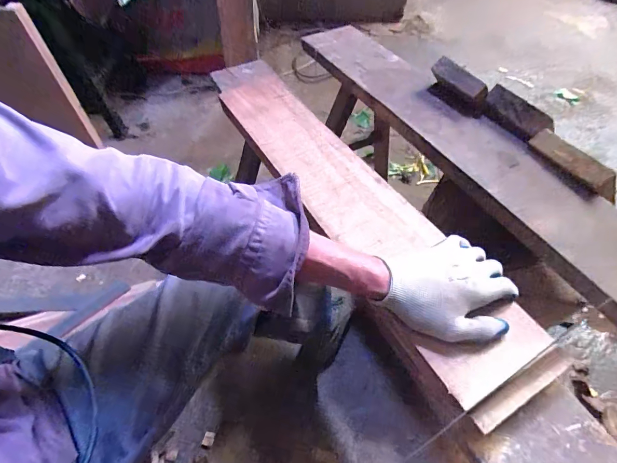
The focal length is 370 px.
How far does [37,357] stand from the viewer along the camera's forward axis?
0.43 meters

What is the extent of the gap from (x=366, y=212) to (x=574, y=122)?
60.25 inches

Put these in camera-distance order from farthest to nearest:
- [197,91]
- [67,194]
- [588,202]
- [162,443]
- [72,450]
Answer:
[197,91] > [162,443] > [588,202] > [72,450] > [67,194]

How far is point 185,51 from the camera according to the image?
1.48m

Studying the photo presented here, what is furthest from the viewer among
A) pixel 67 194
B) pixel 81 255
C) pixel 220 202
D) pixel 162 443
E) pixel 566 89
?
pixel 566 89

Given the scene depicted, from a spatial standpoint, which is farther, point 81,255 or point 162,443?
point 162,443

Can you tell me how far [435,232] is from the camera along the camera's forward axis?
1.598 ft

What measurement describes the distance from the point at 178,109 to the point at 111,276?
821 mm

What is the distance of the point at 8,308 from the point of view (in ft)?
3.14

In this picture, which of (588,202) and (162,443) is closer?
(588,202)

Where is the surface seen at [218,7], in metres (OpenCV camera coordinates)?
(-0.346, -0.864, 1.436)

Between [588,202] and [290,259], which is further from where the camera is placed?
[588,202]

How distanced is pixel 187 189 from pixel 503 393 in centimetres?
36.0

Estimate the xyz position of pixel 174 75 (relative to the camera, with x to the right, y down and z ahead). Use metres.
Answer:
(-0.551, -0.642, 1.530)

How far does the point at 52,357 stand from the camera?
0.44 m

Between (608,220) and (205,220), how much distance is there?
589 millimetres

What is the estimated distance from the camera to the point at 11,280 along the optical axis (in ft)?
3.35

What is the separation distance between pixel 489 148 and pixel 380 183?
24.6 cm

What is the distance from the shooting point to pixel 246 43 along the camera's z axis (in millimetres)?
1528

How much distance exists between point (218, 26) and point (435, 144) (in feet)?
3.81

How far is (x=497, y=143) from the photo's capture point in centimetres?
66.8

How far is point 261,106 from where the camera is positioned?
2.277ft

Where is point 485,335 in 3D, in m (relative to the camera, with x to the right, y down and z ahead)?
(0.184, 0.108, 0.389)
